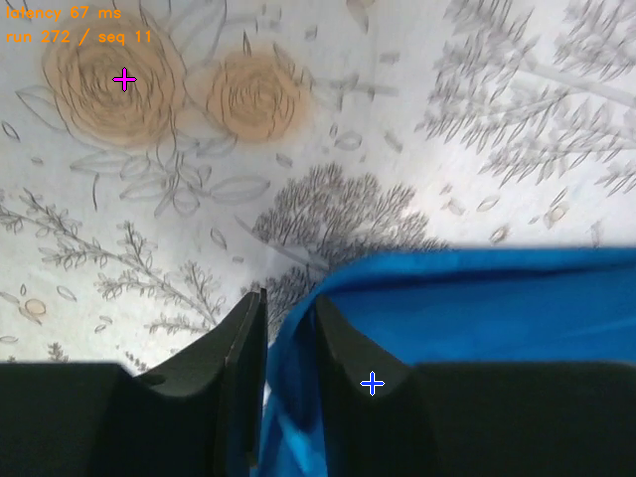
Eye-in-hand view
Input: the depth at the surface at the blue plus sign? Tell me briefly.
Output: Approximately 2.8 in.
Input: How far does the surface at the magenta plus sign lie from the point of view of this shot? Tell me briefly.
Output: The depth is 4.8 in.
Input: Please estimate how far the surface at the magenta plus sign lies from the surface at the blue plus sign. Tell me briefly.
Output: Roughly 4.3 in.
